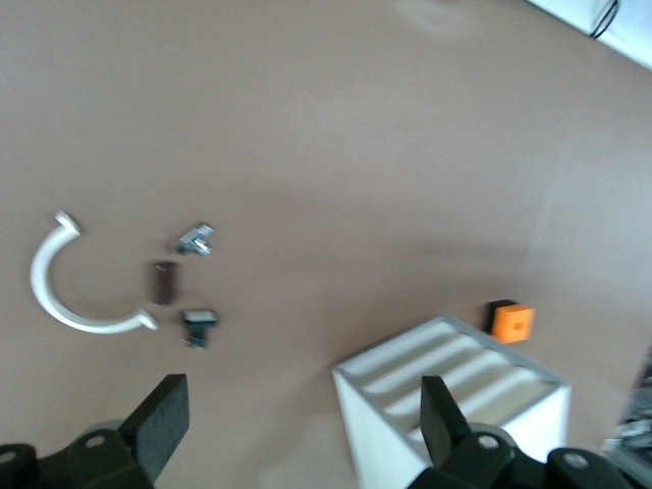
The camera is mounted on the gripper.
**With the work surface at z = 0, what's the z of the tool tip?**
The tips are 479 mm up.

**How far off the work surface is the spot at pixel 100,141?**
It's 0 mm up.

